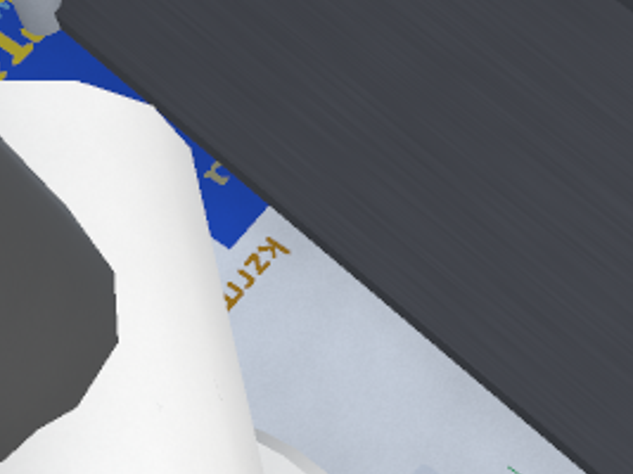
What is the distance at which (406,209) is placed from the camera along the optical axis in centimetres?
63.5

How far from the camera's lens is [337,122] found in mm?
650

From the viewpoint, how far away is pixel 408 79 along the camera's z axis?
653mm

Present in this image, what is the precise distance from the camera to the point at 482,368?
2.008ft

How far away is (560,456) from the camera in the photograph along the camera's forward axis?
0.61 m
